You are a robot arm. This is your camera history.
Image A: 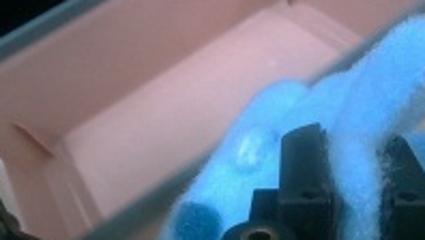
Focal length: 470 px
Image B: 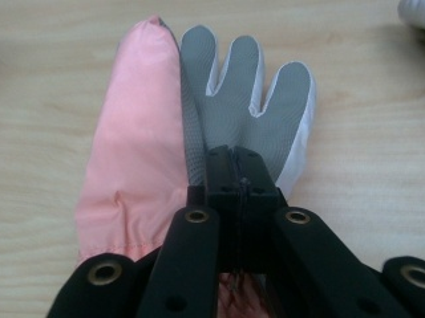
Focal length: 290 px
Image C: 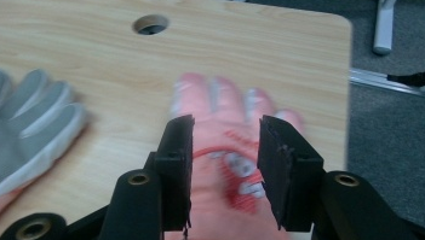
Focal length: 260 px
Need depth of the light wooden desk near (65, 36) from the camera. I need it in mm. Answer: 344 millimetres.
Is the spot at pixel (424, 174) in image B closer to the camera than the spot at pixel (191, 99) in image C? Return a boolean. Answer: True
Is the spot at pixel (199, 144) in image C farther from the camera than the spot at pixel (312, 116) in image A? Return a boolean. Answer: True
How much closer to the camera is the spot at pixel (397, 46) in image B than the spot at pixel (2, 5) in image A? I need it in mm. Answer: 354 millimetres.
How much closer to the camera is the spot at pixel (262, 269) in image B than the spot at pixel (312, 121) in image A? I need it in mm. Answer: 24 millimetres.
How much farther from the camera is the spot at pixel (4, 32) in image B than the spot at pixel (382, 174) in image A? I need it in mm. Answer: 218 millimetres.
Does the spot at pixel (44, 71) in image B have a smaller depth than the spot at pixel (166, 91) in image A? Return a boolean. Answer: True
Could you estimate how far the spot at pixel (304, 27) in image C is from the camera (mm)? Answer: 337 millimetres.
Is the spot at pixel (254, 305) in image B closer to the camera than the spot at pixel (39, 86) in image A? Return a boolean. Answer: True
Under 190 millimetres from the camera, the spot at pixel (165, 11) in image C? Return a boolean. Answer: False
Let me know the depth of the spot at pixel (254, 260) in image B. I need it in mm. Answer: 83 millimetres.
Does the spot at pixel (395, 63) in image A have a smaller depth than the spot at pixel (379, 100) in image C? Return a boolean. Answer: True
